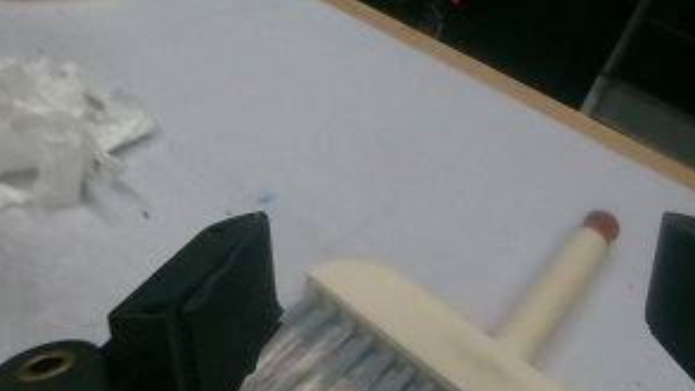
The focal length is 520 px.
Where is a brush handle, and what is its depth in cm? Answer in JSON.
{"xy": [525, 330], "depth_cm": 24.3}
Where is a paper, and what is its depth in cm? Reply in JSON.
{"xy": [15, 114], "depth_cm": 21.7}
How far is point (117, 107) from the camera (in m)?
0.285
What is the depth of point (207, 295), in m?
0.070
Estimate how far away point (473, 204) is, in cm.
31.4
